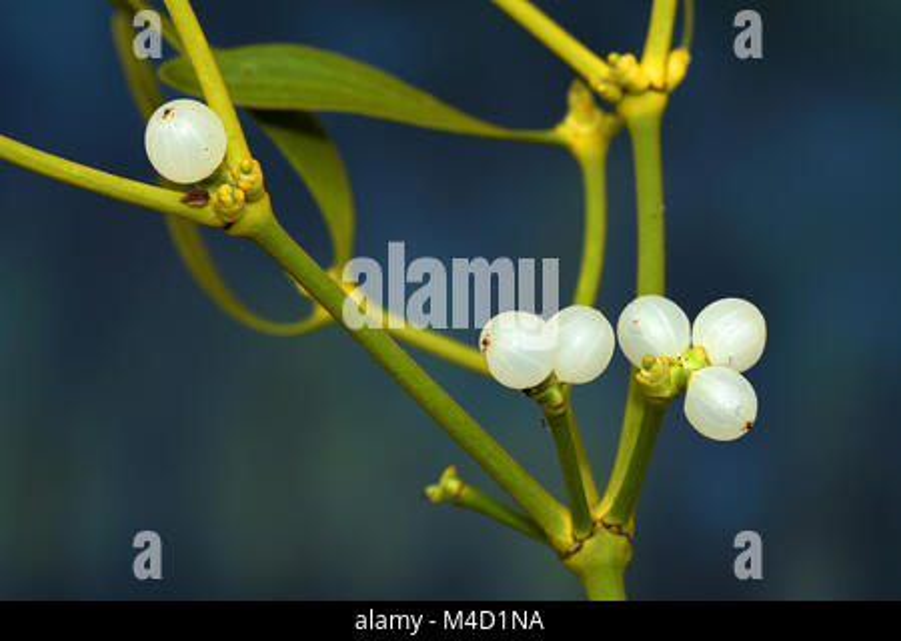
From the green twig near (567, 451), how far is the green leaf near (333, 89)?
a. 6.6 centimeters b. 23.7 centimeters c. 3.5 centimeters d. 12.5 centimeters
a
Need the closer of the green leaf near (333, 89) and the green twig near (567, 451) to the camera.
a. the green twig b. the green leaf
a
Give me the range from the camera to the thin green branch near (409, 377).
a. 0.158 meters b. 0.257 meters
a
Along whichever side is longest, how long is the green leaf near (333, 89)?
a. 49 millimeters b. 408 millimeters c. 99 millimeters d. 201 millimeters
a
